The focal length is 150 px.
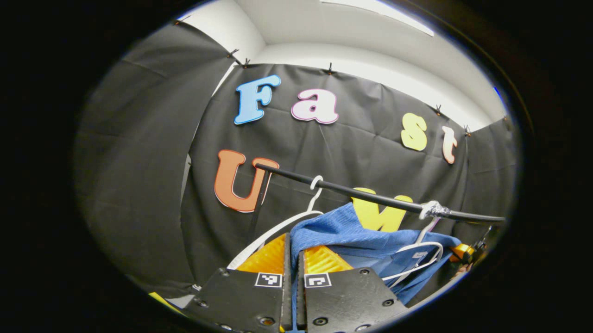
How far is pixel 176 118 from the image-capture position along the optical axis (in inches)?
18.68

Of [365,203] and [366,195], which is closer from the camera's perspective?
[366,195]

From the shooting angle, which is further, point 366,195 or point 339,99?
point 339,99

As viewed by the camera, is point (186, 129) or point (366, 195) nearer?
point (366, 195)

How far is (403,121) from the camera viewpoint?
1.816ft

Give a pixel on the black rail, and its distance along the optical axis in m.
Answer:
[370,196], 0.214 m

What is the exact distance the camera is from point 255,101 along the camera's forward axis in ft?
2.042

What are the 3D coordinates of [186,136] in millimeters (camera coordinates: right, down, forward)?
(-516, -174, 544)

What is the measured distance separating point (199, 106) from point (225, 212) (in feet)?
1.995

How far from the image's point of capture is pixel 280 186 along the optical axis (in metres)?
0.581

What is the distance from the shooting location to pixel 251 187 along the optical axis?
0.588 m

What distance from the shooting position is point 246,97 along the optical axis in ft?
2.068

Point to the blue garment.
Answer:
[352,234]

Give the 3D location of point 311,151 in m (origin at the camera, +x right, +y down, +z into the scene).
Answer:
(0.062, -0.080, 0.597)

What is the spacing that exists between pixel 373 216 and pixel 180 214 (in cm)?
89.3

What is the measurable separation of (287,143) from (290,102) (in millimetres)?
232

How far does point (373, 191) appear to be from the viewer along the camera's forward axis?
1.786 ft

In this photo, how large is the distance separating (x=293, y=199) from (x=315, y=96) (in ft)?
1.785

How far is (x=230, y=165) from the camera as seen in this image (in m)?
0.593

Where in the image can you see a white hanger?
(426,234)
